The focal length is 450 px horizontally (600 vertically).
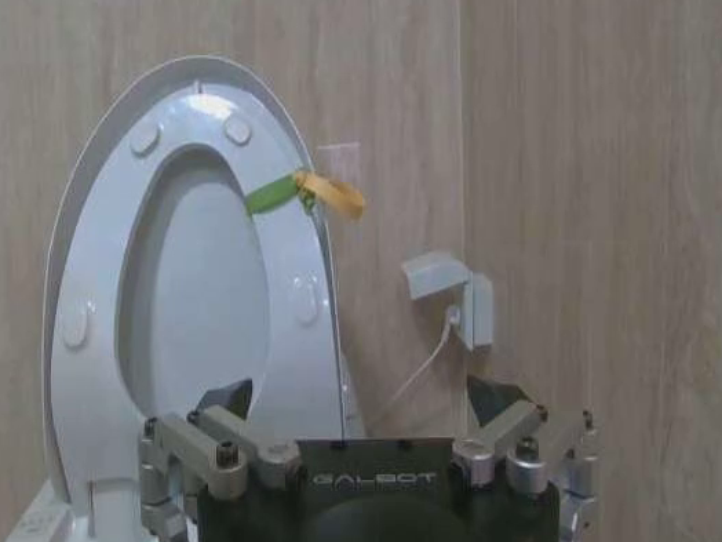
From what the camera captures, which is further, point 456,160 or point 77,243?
point 456,160

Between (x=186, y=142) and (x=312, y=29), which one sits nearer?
(x=186, y=142)

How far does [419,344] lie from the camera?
97.0 cm

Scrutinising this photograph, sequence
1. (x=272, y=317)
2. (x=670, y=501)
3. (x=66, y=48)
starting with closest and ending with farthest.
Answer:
(x=670, y=501) → (x=272, y=317) → (x=66, y=48)

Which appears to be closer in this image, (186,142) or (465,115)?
(186,142)

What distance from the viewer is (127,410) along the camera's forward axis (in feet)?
1.815

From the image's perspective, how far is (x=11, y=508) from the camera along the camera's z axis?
873mm

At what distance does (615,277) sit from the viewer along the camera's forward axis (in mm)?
489

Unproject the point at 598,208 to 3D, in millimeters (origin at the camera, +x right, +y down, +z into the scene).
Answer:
(267, -53, 510)

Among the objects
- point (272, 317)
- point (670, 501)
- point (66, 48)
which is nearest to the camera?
point (670, 501)

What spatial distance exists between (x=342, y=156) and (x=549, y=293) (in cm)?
46.0

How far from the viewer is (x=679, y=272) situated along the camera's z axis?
40.5 centimetres

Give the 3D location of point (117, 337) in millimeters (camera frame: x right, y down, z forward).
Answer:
(-314, 64, 561)

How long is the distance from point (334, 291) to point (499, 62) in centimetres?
41.7

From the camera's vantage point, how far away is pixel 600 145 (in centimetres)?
50.1

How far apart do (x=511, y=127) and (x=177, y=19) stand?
0.639 metres

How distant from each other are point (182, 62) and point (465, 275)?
54.3 cm

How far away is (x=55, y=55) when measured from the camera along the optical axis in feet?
2.690

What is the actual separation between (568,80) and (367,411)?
24.72 inches

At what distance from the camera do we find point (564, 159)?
0.572 metres

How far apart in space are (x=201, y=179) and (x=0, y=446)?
662 millimetres

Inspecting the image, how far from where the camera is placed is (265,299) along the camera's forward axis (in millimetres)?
620

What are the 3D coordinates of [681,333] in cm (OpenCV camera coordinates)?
(28.5, 4.1, 40.7)
